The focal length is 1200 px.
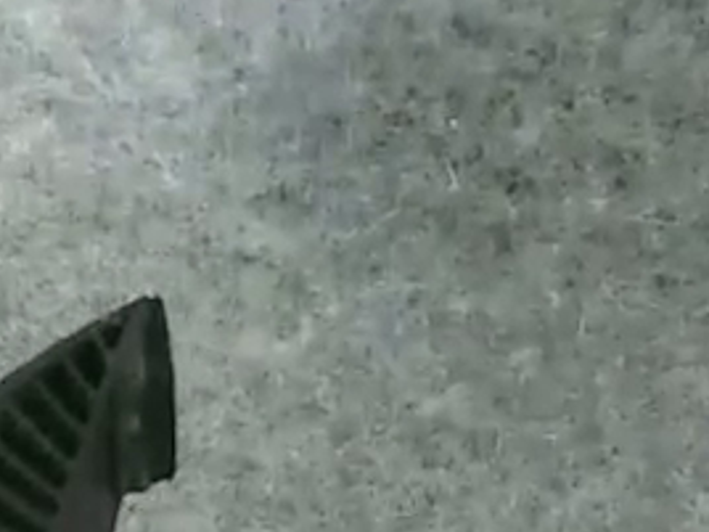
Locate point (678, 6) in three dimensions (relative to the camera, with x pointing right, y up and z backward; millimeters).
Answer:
(47, 38, -176)

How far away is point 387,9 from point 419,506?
0.074m

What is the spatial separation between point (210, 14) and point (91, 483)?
77 mm

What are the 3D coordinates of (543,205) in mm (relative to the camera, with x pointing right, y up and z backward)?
(27, 9, -179)

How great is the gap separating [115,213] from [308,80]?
1.31 inches

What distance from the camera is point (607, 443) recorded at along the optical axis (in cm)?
18.9

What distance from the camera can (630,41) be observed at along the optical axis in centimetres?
17.6

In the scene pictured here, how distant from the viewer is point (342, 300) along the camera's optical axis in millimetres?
177

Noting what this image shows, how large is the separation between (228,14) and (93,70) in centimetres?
2.0

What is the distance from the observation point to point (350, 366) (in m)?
0.179

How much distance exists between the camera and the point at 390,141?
0.567 ft

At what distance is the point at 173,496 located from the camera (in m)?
0.179

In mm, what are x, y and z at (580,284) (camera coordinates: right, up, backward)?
(33, -2, -183)

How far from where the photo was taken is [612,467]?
0.190 meters

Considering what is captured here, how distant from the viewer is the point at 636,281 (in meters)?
0.184

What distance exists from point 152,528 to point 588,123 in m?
0.087

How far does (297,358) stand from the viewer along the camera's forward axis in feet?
0.582
